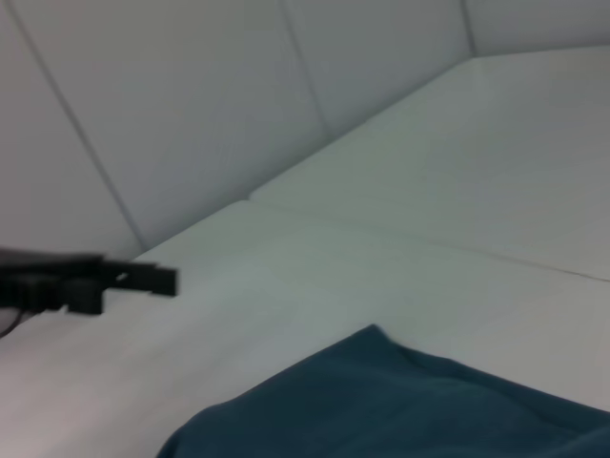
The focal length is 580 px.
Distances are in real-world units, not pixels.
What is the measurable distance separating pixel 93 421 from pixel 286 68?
0.64m

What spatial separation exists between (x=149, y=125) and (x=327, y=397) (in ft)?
1.86

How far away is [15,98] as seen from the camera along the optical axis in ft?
2.48

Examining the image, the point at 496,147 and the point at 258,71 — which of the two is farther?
the point at 258,71

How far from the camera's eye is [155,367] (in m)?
0.57

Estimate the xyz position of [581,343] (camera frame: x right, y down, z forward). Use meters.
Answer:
(0.189, 0.078, 0.406)

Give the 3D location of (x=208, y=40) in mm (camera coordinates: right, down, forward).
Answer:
(-155, -289, 879)

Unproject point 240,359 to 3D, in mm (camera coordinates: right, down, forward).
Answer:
(-64, 117, 533)

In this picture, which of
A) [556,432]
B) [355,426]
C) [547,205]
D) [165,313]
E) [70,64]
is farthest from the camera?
[70,64]

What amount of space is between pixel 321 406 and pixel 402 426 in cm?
6.9

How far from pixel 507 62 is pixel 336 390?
804 millimetres

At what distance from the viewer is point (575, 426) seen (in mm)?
348

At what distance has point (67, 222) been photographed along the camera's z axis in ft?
2.73

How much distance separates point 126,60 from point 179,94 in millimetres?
90

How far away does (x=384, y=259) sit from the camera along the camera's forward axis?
1.972ft

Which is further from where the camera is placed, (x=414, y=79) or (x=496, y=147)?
(x=414, y=79)

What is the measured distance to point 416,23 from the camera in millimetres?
1074

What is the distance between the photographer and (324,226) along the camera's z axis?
0.72 metres

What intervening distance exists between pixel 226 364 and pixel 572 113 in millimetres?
547

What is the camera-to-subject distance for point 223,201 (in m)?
0.96

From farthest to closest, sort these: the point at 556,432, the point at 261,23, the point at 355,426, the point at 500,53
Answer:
the point at 500,53, the point at 261,23, the point at 355,426, the point at 556,432

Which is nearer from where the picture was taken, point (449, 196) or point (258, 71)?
point (449, 196)

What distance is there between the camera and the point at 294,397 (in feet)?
1.49
